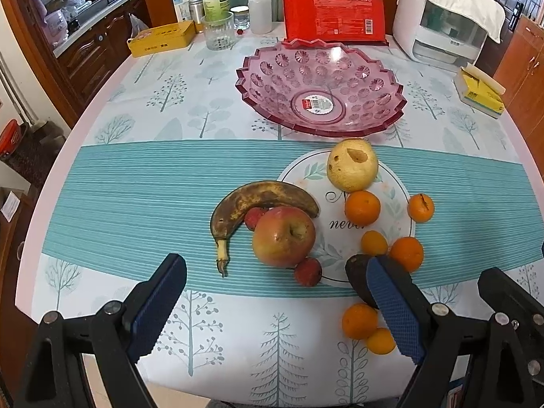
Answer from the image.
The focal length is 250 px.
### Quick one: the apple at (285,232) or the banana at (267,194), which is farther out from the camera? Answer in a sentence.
Measured from the camera, the farther of the banana at (267,194) and the apple at (285,232) is the banana.

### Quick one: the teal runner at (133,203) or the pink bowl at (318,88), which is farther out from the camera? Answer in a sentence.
Measured from the camera, the farther of the pink bowl at (318,88) and the teal runner at (133,203) is the pink bowl.

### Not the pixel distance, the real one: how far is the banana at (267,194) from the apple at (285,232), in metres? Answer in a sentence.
The vector from the banana at (267,194) to the apple at (285,232) has a length of 0.072 metres.

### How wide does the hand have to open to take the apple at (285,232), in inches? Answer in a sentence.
For the apple at (285,232), the width is 2.4 inches.

